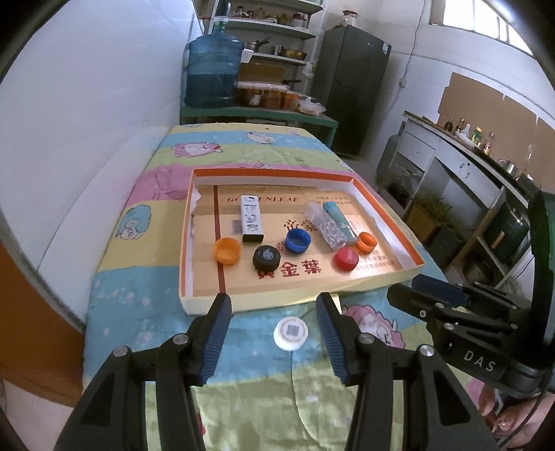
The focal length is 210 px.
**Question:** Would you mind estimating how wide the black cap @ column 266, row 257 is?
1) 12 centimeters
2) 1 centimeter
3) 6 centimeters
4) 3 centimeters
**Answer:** 4

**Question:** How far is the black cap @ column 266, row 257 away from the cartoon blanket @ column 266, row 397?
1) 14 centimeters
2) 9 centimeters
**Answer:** 1

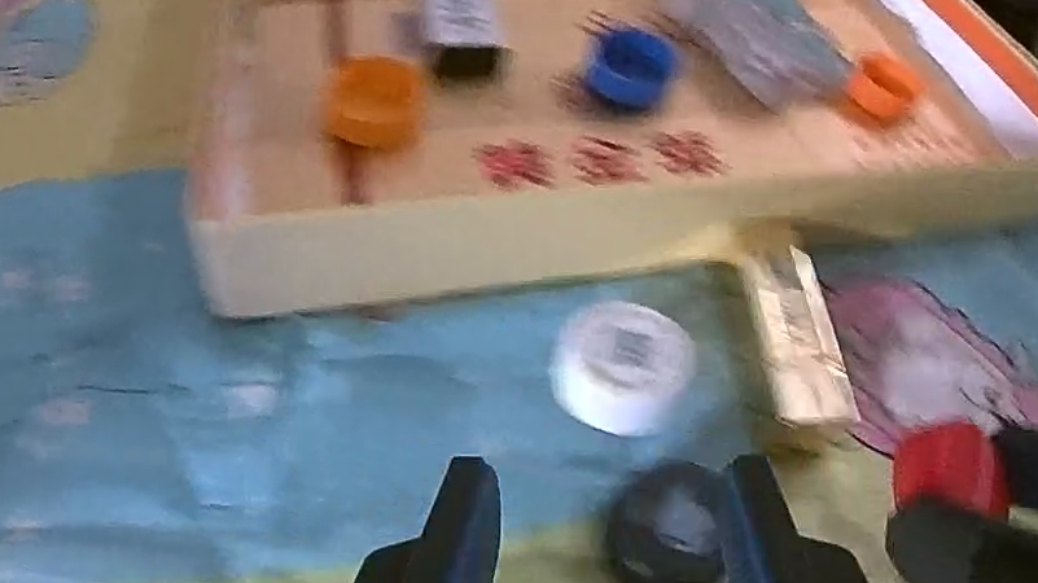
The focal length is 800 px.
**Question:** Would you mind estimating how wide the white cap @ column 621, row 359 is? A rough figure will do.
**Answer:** 3 centimeters

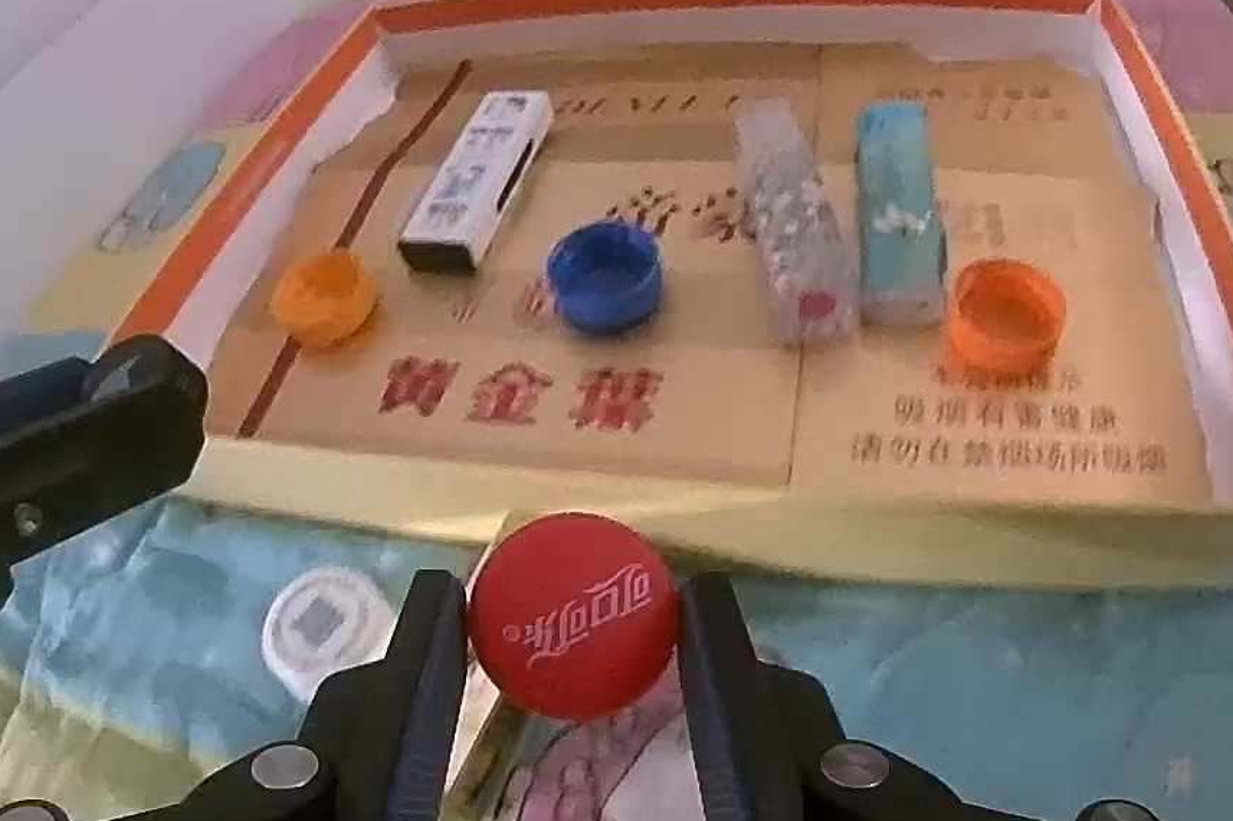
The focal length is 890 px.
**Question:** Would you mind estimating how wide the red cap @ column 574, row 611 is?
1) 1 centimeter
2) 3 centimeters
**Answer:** 2

